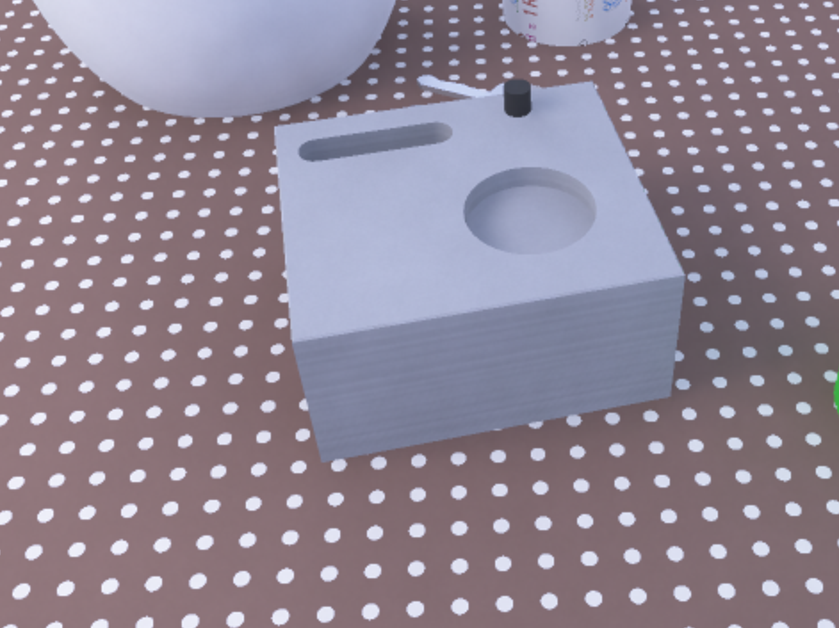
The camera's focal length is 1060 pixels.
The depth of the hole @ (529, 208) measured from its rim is 0.7 cm.
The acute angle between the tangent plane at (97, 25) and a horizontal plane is 83°.
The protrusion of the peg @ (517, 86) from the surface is 0.8 cm.
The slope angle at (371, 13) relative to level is 74°.
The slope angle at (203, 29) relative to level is 84°.
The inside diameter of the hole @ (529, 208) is 3.5 cm.
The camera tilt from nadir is 44°.
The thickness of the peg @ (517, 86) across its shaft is 0.8 cm.
